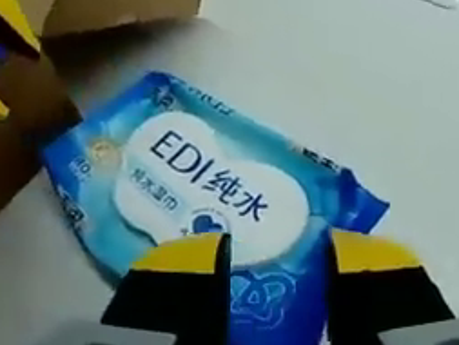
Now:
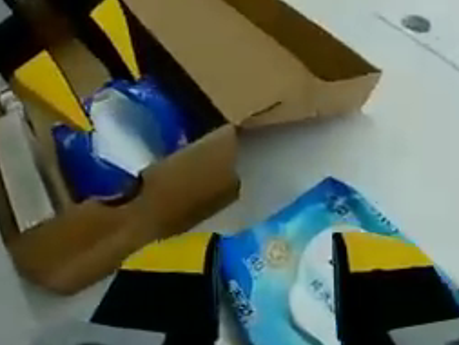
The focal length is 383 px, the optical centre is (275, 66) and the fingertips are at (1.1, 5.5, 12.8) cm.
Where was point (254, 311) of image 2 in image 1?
[85, 215]
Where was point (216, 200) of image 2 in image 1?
[56, 124]
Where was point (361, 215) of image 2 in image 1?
[183, 98]
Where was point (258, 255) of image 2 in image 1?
[83, 157]
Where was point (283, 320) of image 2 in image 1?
[114, 219]
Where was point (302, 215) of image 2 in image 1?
[124, 111]
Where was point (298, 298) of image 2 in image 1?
[122, 191]
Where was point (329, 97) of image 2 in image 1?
out of view
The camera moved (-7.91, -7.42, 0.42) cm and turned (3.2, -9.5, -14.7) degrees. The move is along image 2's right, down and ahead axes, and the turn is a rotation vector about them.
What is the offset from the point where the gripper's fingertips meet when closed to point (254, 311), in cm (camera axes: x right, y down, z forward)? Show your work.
Same point in image 1: (85, 215)
Lens distortion: too large to triangulate
Depth ≈ 18.5 cm
Right of the camera ≈ -1.2 cm
Down from the camera ≈ 13.9 cm
Offset = (right, down, depth) - fingertips = (-1.2, 13.9, 18.5) - (1.1, 5.5, 12.8) = (-2.3, 8.4, 5.7) cm
Is that point where the fingertips would close? no
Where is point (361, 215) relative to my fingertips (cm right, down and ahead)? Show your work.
Same point in image 1: (183, 98)
Lens distortion: too large to triangulate
Depth ≈ 23.1 cm
Right of the camera ≈ 5.6 cm
Down from the camera ≈ 9.7 cm
Offset = (right, down, depth) - fingertips = (5.6, 9.7, 23.1) - (1.1, 5.5, 12.8) = (4.5, 4.2, 10.3) cm
Is that point where the fingertips would close? no
